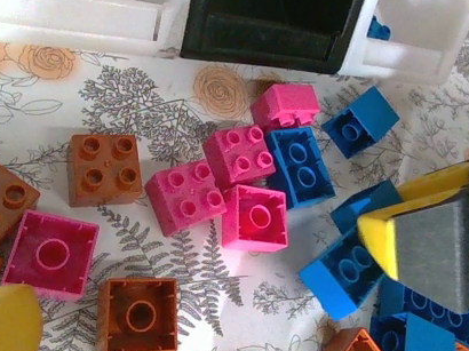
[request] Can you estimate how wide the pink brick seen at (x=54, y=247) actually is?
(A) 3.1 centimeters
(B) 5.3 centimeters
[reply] A
